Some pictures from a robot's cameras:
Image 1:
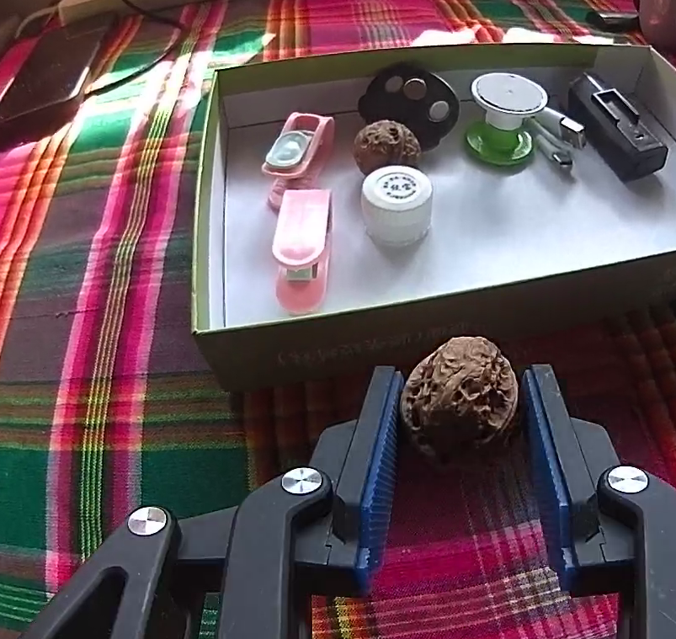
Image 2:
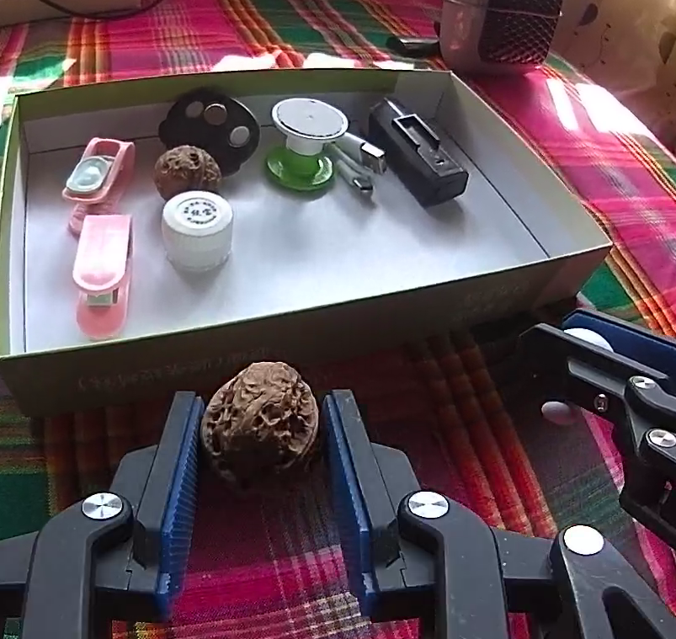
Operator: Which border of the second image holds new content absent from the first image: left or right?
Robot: right
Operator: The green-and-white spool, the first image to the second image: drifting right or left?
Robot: left
